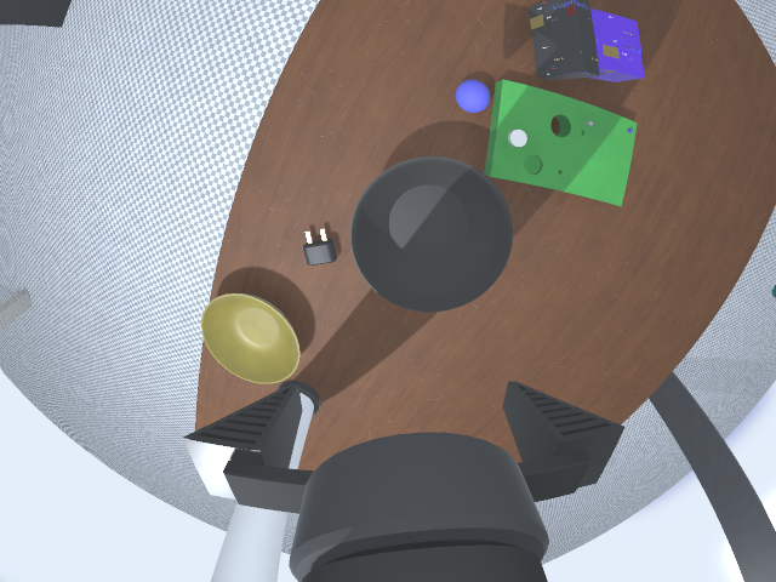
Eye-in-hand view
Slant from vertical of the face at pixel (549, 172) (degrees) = 90
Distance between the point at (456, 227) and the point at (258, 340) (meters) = 0.384
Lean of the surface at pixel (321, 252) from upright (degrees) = 89
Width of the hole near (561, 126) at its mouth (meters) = 0.030
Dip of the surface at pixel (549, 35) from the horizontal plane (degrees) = 70
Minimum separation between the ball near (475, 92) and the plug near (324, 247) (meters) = 0.242
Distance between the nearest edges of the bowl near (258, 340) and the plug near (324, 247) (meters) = 0.082
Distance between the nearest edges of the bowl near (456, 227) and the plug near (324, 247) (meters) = 0.054
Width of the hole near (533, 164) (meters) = 0.026
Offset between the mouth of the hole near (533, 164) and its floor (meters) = 0.007
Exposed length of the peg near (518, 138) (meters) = 0.010
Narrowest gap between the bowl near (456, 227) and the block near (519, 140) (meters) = 0.018
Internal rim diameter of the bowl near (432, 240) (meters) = 0.190
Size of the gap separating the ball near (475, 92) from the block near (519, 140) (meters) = 0.011
